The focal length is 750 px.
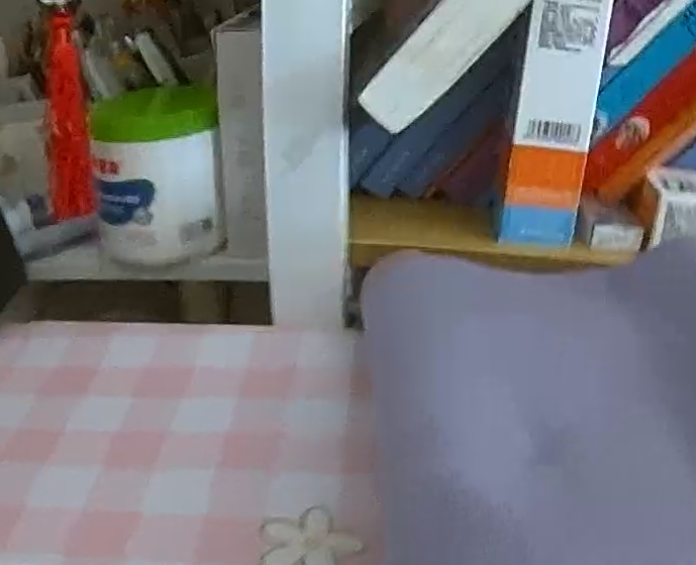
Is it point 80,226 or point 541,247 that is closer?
point 541,247

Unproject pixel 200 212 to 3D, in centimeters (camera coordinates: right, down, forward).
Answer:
(-9.1, -4.5, 46.0)

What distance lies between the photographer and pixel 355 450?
1.023 feet

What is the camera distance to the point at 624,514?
19.9 cm

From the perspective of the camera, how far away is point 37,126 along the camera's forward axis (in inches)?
21.32

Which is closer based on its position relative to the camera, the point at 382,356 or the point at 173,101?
the point at 382,356

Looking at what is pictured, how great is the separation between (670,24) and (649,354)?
0.223 meters

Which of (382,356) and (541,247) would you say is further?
(541,247)

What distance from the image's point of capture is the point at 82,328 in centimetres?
41.2

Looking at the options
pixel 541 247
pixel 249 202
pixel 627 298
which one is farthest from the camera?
pixel 249 202

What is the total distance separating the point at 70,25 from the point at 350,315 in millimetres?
226

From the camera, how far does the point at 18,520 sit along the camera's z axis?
273 mm

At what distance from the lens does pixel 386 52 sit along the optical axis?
0.353 m

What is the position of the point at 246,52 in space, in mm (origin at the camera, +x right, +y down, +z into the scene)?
(-61, -133, 422)

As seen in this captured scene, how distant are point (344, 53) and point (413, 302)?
0.123 m

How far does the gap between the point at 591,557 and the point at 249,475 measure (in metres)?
0.156

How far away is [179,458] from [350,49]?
0.707 feet

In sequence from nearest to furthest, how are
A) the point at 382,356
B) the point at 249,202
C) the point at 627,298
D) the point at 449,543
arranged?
1. the point at 449,543
2. the point at 382,356
3. the point at 627,298
4. the point at 249,202

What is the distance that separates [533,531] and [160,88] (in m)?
0.413

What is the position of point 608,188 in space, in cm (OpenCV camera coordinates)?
(15.1, -5.9, 42.6)

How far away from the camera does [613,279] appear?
0.349 metres

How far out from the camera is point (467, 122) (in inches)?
17.14

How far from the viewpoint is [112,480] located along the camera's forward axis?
29.5 cm
